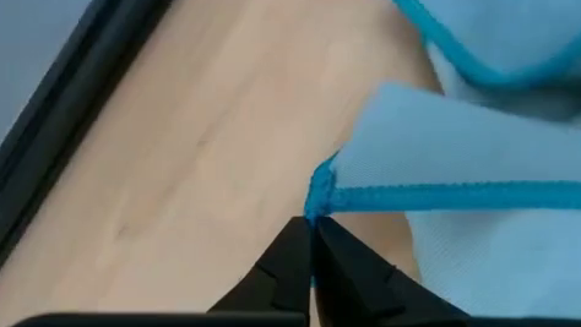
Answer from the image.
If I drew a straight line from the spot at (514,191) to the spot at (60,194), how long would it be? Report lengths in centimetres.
Straight line: 19.0 cm.
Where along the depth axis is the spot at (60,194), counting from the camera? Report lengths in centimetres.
It's 18.2 cm away.
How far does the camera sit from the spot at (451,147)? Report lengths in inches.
I'd say 5.5 in.
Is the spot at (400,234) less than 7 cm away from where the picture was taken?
No
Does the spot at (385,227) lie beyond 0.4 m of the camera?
No
